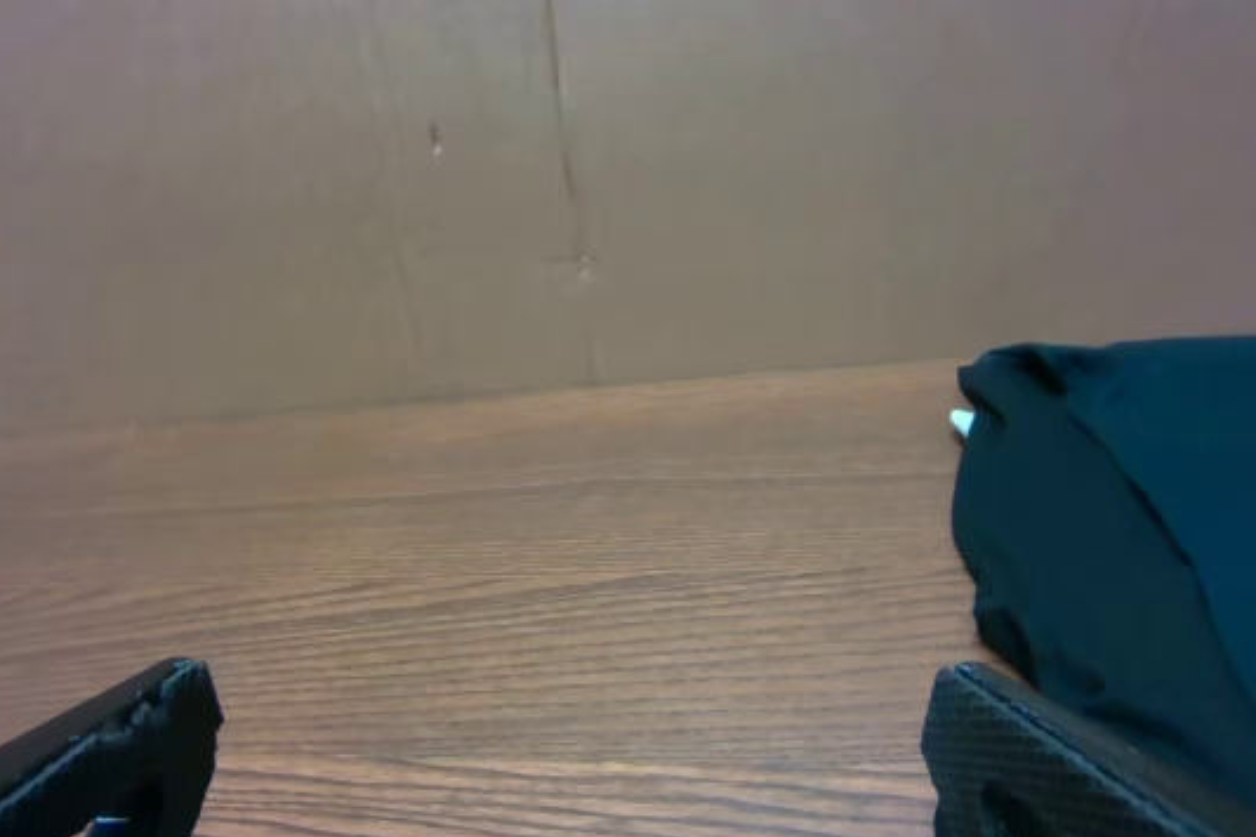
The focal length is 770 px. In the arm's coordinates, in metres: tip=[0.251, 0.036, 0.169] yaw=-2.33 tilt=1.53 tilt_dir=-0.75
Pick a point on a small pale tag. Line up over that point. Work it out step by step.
Small pale tag: at (962, 425)
Going straight down, the gripper lands: below the picture
Offset right in the picture ≈ 0.214 m
Offset up in the picture ≈ 0.351 m
Picture right, in the arm's axes = (cos(yaw), sin(yaw)) = (cos(-2.33), sin(-2.33)) = (-0.688, -0.725)
Picture up, in the arm's axes = (-sin(yaw), cos(yaw)) = (0.725, -0.688)
Move = offset right × picture right + offset up × picture up = 0.214 × (-0.688, -0.725) + 0.351 × (0.725, -0.688) = (0.107, -0.397) m
New position = tip + move = (0.251, 0.036) + (0.107, -0.397) = (0.358, -0.361) m
Length of the move = √(0.107² + (-0.397)²) = 0.411 m
Lined up before moving (within 0.02 m)? 0.411 ≥ 0.02, so no
